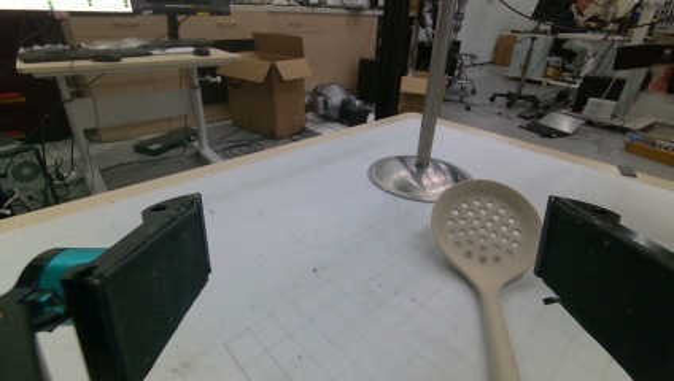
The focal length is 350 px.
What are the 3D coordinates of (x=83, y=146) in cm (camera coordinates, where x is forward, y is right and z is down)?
(167.3, -124.0, -21.4)

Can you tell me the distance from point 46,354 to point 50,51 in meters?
1.61

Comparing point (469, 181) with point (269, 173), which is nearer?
point (469, 181)

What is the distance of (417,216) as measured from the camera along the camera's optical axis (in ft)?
1.32

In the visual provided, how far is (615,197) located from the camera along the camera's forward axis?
46.7cm

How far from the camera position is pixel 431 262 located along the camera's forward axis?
330 mm

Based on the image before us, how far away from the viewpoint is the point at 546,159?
57.9cm

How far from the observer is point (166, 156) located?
210.0cm

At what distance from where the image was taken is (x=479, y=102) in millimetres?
3898

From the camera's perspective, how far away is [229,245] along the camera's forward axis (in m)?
0.34

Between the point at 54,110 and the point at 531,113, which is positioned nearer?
the point at 54,110

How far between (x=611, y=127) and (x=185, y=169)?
3.69 metres

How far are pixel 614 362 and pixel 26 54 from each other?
183.6 cm

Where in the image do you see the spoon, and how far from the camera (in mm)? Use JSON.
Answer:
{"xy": [484, 238], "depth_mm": 328}

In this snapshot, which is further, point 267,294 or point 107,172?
point 107,172

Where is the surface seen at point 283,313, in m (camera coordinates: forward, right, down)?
(0.268, -0.042, 0.096)

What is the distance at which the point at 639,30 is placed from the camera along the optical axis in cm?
358.7

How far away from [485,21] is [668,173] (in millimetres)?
3024
